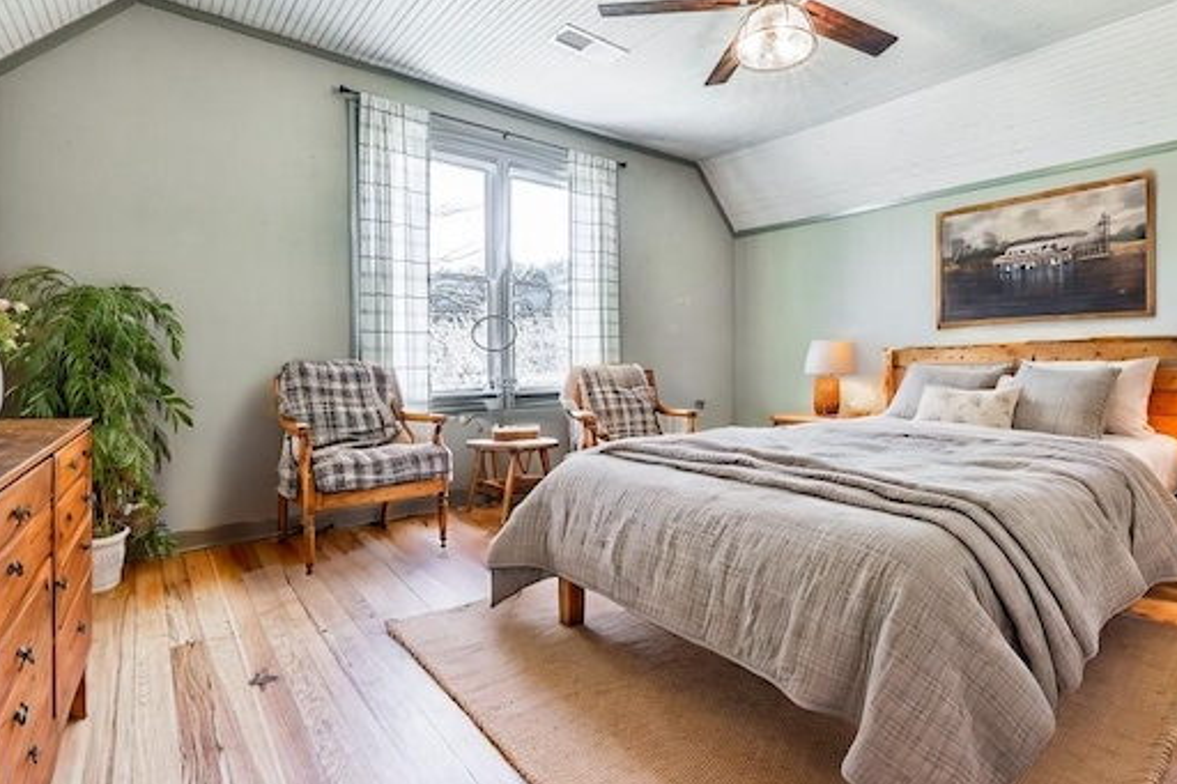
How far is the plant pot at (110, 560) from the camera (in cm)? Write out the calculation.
Endpoints: (126, 527), (95, 594)
True size ~ 31.2 cm
Size in pixels = sqrt((126 - 95)**2 + (594 - 527)**2) = 74 px
Focal length ~ 660 px
Depth = focal length * true size / size in pixels = 660 * 31.2 / 74 = 278.3 cm
